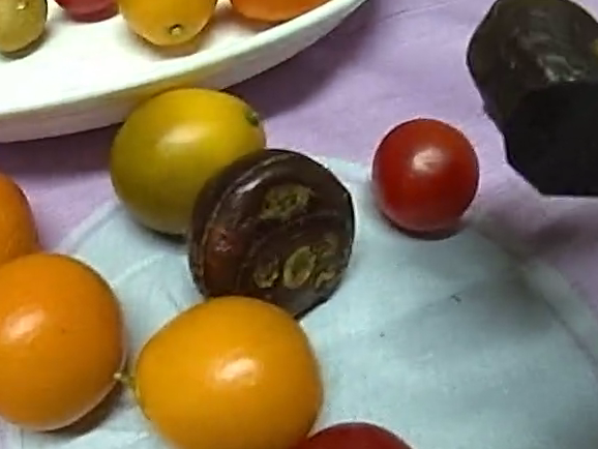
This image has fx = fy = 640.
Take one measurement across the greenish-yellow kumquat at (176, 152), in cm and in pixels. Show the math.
True span ≈ 3.8 cm
Edges: (126, 208), (229, 94)
Span in pixels = √((229 − 126)² + (208 − 94)²) = 154 px
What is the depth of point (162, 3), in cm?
18.1
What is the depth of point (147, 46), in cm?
20.3
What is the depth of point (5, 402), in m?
0.115
